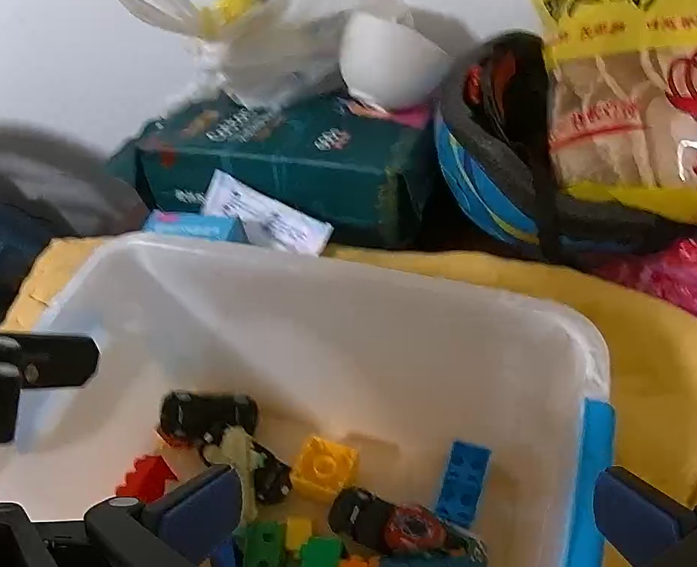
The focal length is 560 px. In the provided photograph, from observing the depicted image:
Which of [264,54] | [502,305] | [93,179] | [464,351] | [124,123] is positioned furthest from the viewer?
[93,179]

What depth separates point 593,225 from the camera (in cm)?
37.7

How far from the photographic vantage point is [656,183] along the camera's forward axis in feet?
1.12

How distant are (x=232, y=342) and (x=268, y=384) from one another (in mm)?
39

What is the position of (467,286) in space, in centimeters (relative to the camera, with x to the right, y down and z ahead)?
(5.4, 0.1, 25.3)

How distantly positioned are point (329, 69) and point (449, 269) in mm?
237

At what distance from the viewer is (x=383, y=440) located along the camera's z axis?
0.35m

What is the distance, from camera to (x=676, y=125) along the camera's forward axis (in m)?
0.32

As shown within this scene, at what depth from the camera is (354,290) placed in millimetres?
272

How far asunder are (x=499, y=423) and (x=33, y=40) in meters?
0.86

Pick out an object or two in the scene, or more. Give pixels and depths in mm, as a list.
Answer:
- white plastic bin (351, 318): 286 mm

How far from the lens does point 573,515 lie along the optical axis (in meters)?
0.17

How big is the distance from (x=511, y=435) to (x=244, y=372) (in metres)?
0.17

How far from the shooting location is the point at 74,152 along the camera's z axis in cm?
86.5

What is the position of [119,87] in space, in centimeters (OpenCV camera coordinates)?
(-34.0, -29.1, 73.6)

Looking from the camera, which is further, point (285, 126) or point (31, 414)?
point (285, 126)

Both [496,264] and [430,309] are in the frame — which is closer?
[430,309]

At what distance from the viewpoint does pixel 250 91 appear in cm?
51.4
